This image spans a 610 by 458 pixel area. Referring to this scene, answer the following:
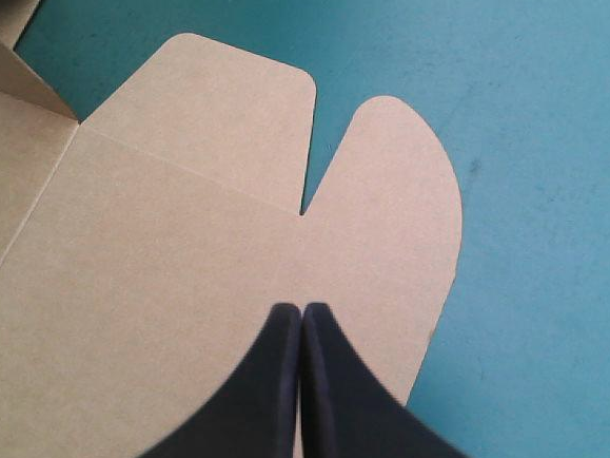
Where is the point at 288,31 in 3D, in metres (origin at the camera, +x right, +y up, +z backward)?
(-0.012, 0.143, -0.372)

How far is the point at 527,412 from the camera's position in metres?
0.287

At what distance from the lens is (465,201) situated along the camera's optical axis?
1.050ft

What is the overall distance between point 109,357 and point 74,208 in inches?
4.10

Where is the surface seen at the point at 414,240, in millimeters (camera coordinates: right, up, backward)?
(66, -7, -317)

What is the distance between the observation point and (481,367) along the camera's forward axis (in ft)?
0.969

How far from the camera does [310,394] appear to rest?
0.094 meters

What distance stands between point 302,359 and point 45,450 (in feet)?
0.904

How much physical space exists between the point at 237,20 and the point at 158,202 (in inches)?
5.91

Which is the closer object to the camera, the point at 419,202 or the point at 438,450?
the point at 438,450

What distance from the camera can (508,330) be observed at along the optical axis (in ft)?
0.977

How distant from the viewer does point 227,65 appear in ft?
1.219

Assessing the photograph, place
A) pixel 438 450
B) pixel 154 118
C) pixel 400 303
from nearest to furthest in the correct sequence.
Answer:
pixel 438 450, pixel 400 303, pixel 154 118

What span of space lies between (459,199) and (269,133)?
0.130 metres

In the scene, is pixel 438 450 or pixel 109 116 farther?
pixel 109 116

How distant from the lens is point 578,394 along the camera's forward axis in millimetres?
284

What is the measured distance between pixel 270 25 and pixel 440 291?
0.223 metres

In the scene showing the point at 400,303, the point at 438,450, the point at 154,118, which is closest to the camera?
the point at 438,450

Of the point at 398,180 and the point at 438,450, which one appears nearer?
the point at 438,450

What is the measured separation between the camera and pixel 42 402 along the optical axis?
1.032ft

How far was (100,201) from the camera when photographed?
350 millimetres

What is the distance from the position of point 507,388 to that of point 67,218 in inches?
11.41

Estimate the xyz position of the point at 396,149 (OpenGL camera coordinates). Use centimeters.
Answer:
(5.9, 5.1, -33.4)
